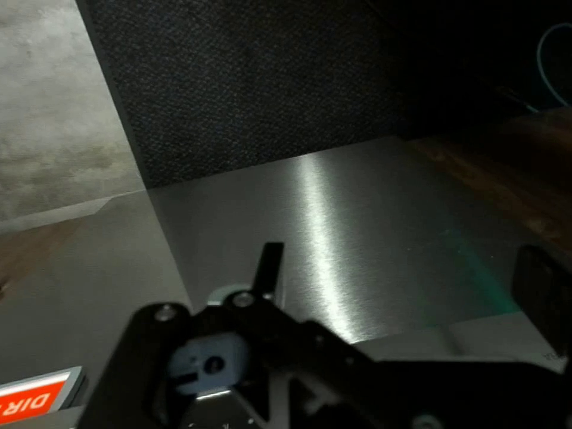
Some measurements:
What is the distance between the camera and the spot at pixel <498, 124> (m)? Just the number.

0.873

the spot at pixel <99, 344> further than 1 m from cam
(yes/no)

no

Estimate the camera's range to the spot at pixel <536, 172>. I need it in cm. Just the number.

57.5

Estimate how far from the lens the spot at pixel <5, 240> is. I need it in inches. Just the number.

35.4

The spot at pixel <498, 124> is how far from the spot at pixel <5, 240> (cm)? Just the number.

101.4

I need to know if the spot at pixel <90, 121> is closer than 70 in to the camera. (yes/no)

yes

